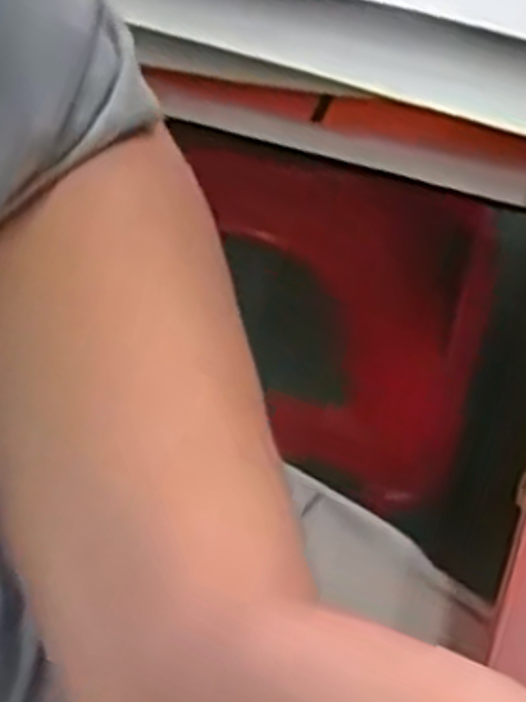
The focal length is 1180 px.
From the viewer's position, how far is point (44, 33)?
31.3 centimetres

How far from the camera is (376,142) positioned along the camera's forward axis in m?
0.697

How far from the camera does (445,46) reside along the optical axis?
58.7 cm

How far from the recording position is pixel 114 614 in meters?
0.240

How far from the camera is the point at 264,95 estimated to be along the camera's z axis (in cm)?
70.0

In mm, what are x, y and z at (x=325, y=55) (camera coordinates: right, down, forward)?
(33, -155, 611)

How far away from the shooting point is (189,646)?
21.8cm

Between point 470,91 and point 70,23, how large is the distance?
0.312 m

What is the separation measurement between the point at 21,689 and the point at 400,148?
379 mm

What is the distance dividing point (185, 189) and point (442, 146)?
0.327 metres

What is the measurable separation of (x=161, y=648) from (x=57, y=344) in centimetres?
10.3

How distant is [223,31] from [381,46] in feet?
0.283

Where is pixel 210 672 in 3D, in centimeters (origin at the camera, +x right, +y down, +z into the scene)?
(-0.9, 5.6, 21.0)

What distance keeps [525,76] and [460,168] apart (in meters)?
0.110

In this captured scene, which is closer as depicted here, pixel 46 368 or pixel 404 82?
pixel 46 368

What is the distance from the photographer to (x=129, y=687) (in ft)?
0.748

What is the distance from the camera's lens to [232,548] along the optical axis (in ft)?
0.793

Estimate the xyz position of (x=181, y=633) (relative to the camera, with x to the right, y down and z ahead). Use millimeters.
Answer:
(-14, 51, 221)

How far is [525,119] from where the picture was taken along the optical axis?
0.581m
